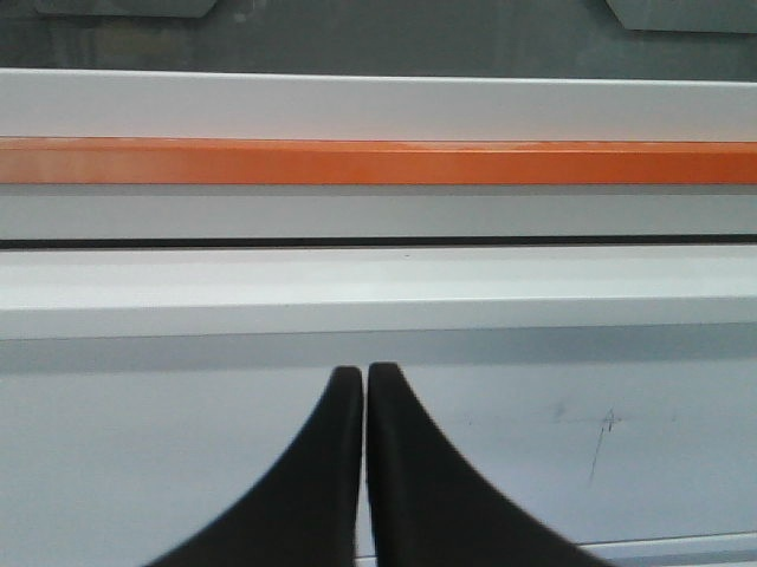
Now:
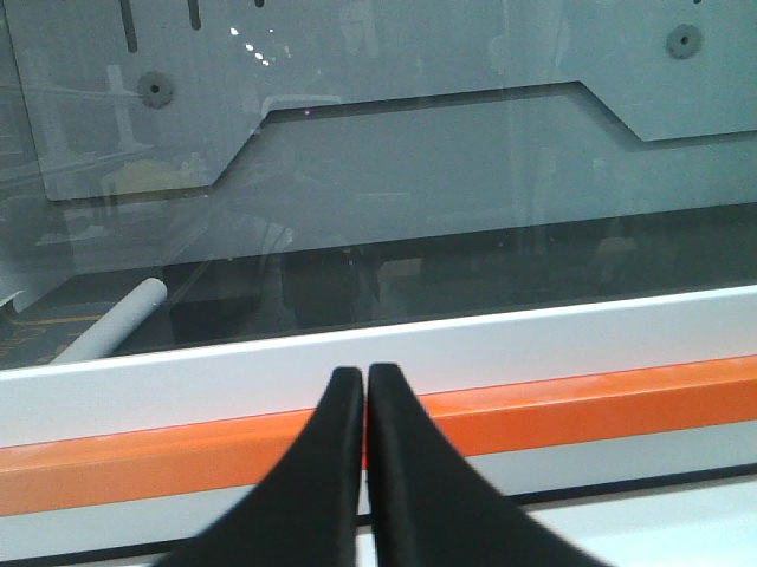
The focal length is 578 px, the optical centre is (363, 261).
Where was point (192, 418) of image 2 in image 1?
[200, 134]
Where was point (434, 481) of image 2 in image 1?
on the gripper
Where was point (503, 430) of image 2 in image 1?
[455, 169]
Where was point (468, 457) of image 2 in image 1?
[424, 192]
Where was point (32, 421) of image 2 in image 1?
[64, 117]
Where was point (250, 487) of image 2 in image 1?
[246, 190]
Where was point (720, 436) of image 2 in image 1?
[626, 205]
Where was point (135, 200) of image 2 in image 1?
[122, 25]
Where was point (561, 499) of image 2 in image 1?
[493, 244]
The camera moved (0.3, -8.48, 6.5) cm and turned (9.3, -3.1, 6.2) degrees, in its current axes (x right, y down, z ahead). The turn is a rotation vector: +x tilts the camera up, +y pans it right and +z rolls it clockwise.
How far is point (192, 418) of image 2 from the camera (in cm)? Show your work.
In image 1: (200, 134)
Lens distortion: small
Corrected for the turn = (200, 134) rotated by (-9.3, 3.1, -6.2) degrees = (229, 247)
Shift in y = 247 - 418 = -171 px
Pixels from centre = 247 - 261 = -14 px
Depth = (focal length * move down - pixels from centre * move ahead) / shift = (578 * (-8.48) - (-14) * 6.5) / (-171) = (-4901.44 - (-91)) / (-171) = -4810.44 / (-171) = 28.1 cm
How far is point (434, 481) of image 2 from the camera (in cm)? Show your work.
In image 1: it moves with the camera, so can't triangulate
Depth: about 7.5 cm
